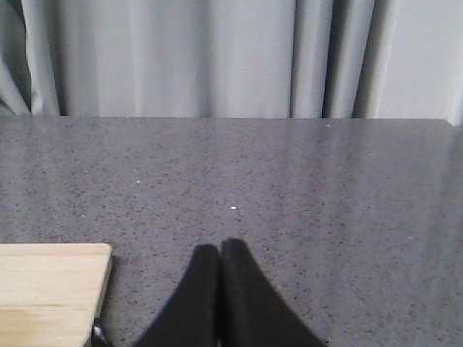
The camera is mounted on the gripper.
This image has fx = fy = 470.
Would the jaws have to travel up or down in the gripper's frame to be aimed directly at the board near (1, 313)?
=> down
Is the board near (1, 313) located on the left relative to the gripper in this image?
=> Yes
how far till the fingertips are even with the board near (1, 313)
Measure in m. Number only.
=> 0.180
